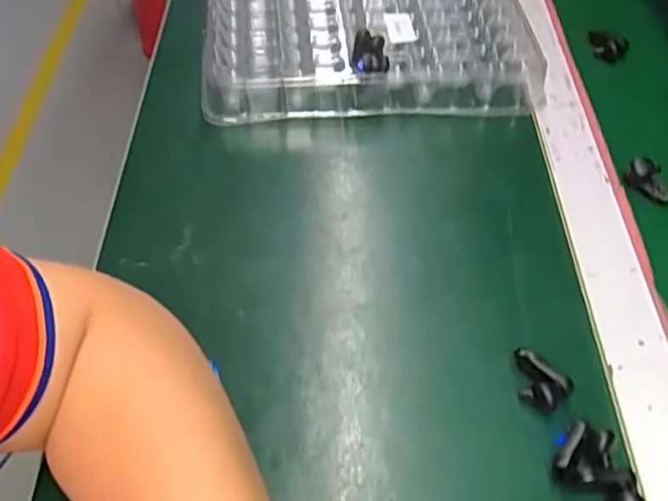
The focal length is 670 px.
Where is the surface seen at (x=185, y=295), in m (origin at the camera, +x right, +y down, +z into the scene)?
(-0.088, 0.027, 0.397)

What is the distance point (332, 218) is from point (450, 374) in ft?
0.419

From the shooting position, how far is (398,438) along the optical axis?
348 mm

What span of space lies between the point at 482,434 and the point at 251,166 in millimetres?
241

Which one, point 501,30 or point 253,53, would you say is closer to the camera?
point 253,53

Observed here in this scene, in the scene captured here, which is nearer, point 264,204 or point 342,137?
point 264,204

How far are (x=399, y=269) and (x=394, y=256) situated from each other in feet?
0.035

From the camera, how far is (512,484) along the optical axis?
33.6 centimetres

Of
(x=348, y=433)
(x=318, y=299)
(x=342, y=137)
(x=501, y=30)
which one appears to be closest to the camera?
(x=348, y=433)

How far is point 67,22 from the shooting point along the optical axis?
1.990 metres

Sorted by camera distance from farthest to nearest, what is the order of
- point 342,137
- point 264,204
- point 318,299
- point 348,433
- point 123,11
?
point 123,11, point 342,137, point 264,204, point 318,299, point 348,433

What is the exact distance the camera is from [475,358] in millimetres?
379

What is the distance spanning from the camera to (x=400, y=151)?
1.568 feet

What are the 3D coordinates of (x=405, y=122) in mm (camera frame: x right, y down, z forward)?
(54, -96, 499)

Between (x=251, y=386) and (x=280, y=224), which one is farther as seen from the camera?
(x=280, y=224)

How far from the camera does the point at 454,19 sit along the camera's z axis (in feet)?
2.568

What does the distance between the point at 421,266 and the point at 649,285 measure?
143 mm

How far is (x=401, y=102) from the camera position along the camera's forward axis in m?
0.500

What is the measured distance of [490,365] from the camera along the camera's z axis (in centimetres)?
37.7

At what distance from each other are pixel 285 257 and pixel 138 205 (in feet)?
0.362

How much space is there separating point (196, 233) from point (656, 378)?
28.5 centimetres

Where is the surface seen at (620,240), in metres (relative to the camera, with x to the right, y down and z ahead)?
(0.185, -0.006, 0.429)

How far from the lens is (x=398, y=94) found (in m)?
0.498
